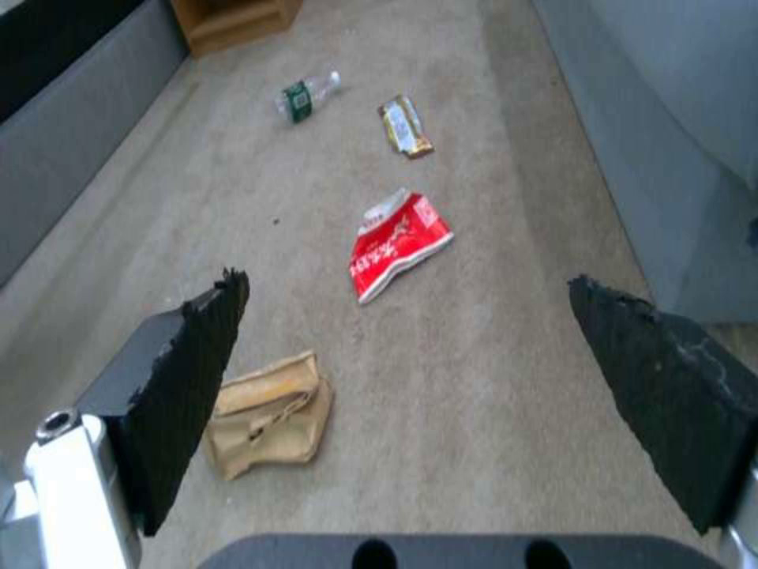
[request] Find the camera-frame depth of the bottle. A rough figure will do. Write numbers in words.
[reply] Ninety-four centimetres.
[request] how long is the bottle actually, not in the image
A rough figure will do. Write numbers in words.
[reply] Seventeen centimetres.
